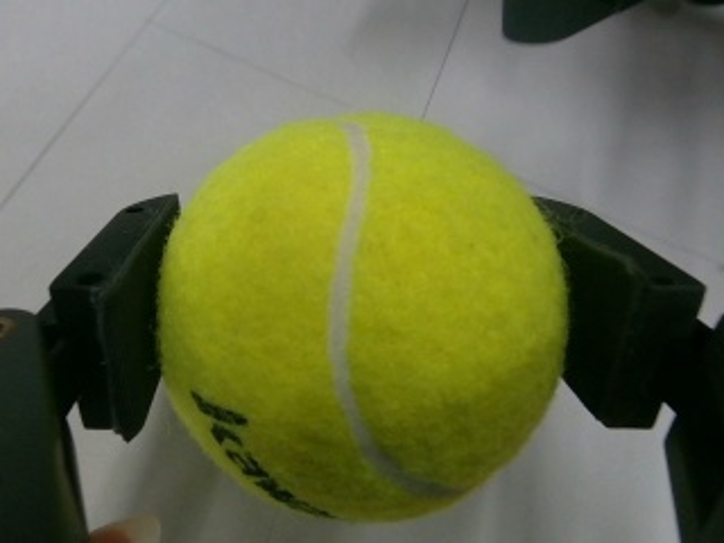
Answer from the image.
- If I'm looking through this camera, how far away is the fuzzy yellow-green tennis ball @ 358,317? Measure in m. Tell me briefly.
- Looking through the camera, the fuzzy yellow-green tennis ball @ 358,317 is about 0.063m away.
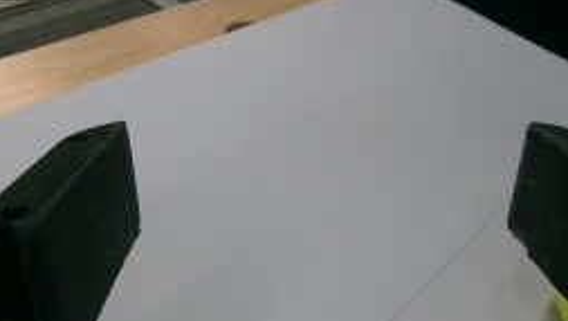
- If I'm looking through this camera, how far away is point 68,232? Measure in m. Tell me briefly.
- Looking through the camera, point 68,232 is about 0.075m away.
